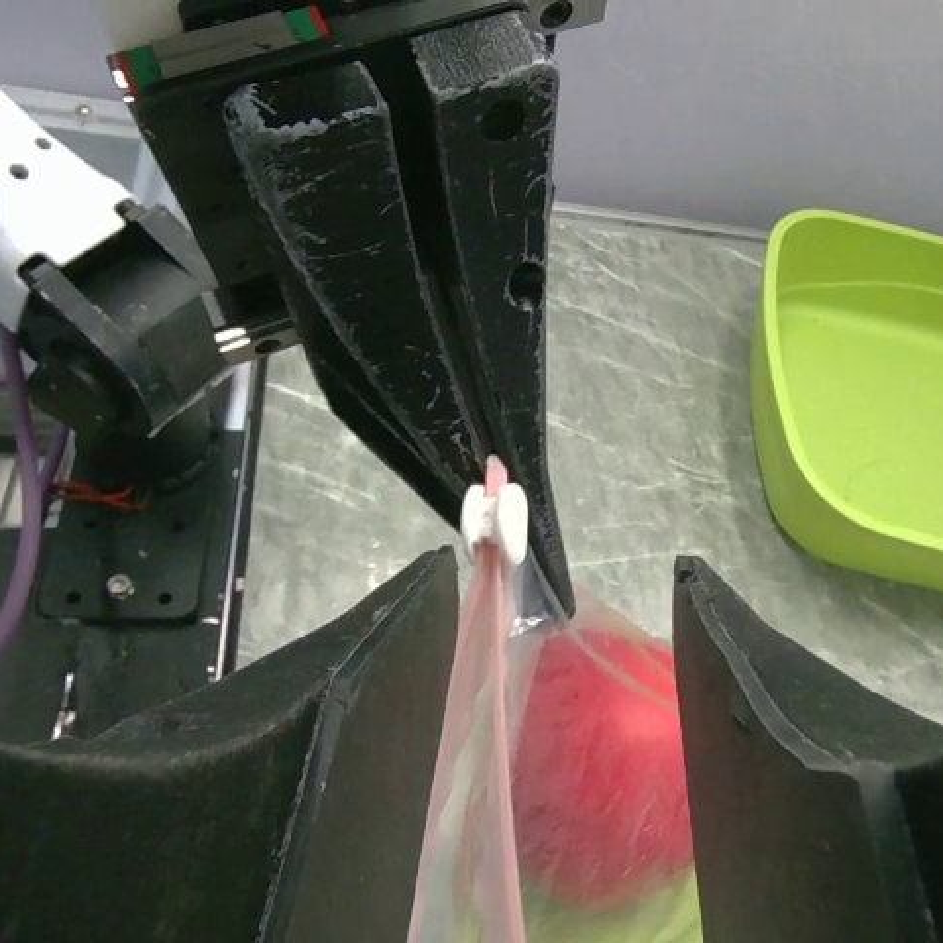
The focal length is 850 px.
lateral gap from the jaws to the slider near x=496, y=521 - Left: 1.3 centimetres
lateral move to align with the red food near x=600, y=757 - Right: 0.8 centimetres
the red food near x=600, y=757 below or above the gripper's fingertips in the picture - Below
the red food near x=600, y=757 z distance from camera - 22.0 centimetres
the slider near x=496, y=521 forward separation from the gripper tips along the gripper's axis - 1.5 centimetres
